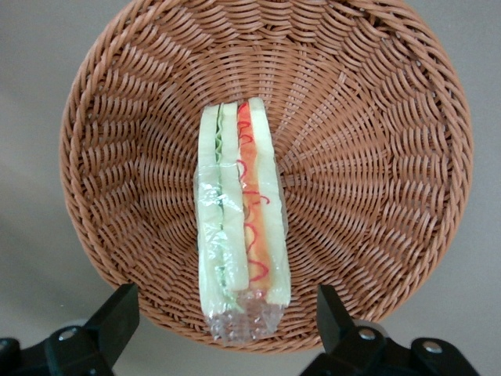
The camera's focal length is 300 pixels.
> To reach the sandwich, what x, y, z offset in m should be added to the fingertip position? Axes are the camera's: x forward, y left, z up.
(0.009, -0.004, 0.033)
